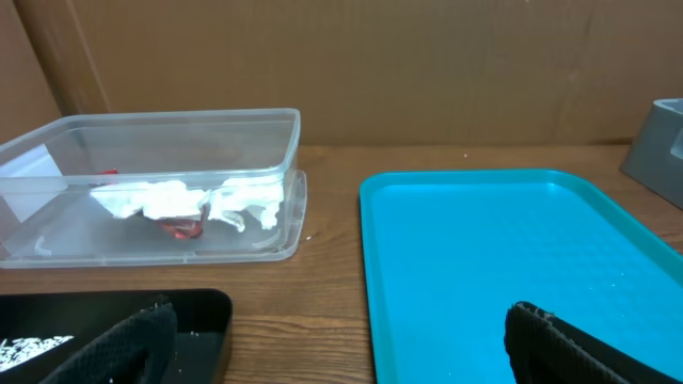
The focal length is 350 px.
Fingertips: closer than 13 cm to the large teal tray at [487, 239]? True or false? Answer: False
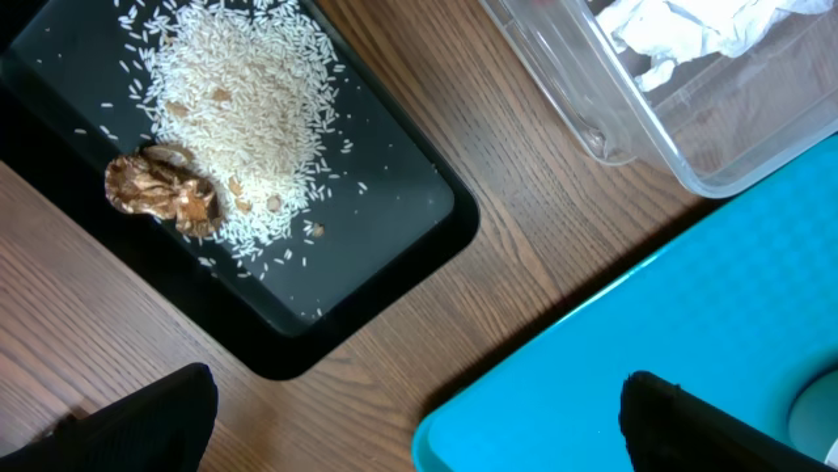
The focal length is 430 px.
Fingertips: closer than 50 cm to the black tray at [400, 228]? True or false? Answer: True
